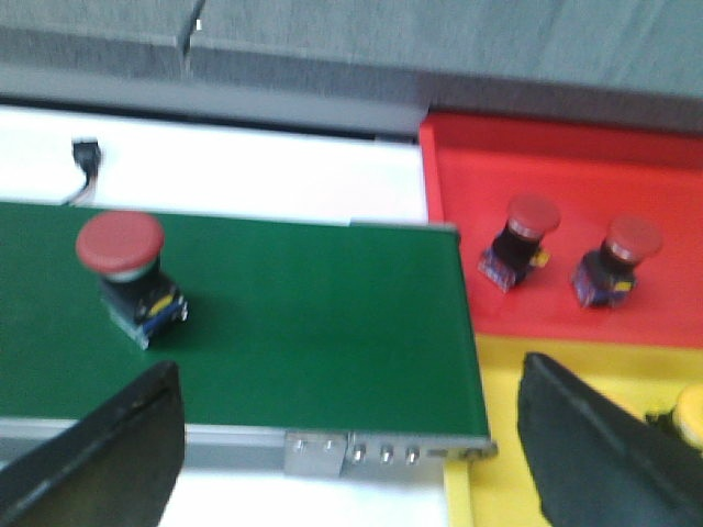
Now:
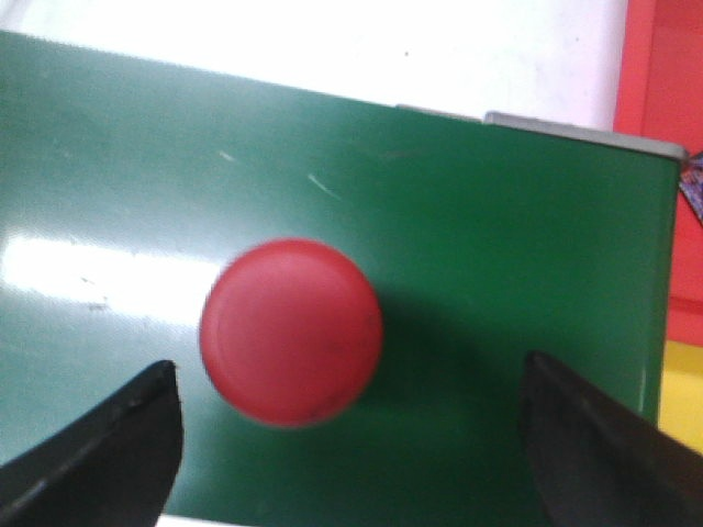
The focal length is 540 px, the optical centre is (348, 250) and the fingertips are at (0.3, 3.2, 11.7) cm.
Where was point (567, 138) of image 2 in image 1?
[392, 228]
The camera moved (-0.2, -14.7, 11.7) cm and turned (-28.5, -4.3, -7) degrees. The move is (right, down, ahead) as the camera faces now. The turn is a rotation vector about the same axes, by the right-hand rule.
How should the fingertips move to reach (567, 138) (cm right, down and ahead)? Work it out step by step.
In image 1: (392, 228)
Lens distortion: small
With the camera's turn undone = (392, 228) rotated by (28.5, 4.3, 7) degrees = (466, -64)
Parallax in y = -64 − 138 = -202 px
Pixels from centre = -64 − 250 = -314 px
Depth = (focal length × move down − pixels from centre × move ahead) ÷ parallax = (540 × (-14.7) − (-314) × 11.7) ÷ (-202) = (-7938 − (-3673.8)) ÷ (-202) = -4264.2 ÷ (-202) = 21.1 cm
Right of the camera = (x − centre x) × depth ÷ focal length = (567 − 348) × 21.1 ÷ 540 = 8.6 cm
Down from the camera = (y − centre y) × depth ÷ focal length = (138 − 250) × 21.1 ÷ 540 = -4.4 cm
Offset = (right, down, depth) − fingertips = (8.6, -4.4, 21.1) − (0.3, 3.2, 11.7) = (8.3, -7.6, 9.4) cm
If I closed now, would that point be between the fingertips? no
